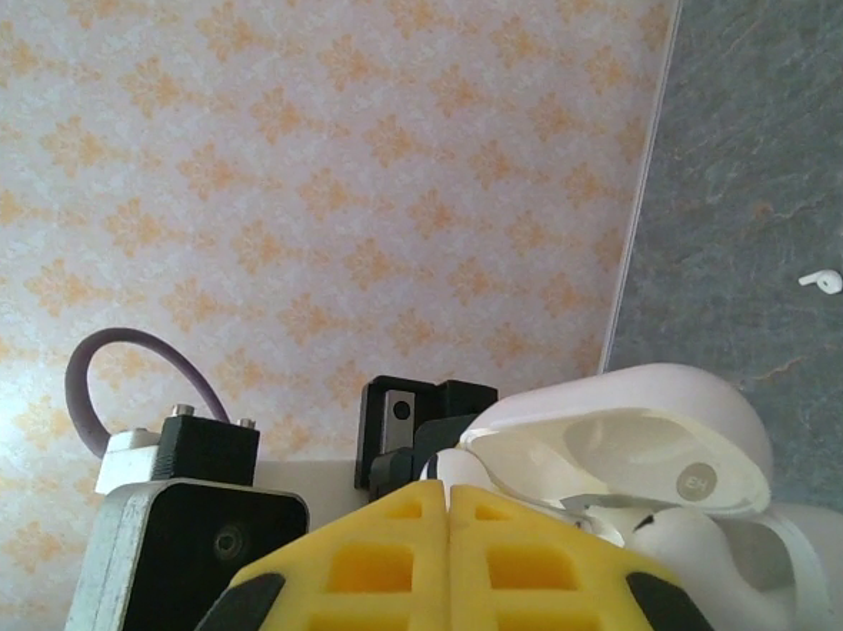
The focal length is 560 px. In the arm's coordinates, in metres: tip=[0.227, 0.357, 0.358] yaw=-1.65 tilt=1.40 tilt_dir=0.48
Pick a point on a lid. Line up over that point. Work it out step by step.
Lid: pixel (665, 434)
Where the gripper would land: (551, 516)
Offset right in the image ≈ 0.031 m
Offset up in the image ≈ 0.005 m
Image right, in the arm's axes = (cos(yaw), sin(yaw)) = (cos(-1.65), sin(-1.65)) = (-0.079, -0.997)
Image up, in the arm's axes = (-sin(yaw), cos(yaw)) = (0.997, -0.079)
Move = offset right × image right + offset up × image up = 0.031 × (-0.079, -0.997) + 0.005 × (0.997, -0.079) = (0.003, -0.031) m
Target = tip + move = (0.227, 0.357) + (0.003, -0.031) = (0.230, 0.326) m
Length of the move = √(0.003² + (-0.031)²) = 0.031 m
Lined up before the move (within 0.02 m)? 0.031 ≥ 0.02, so no
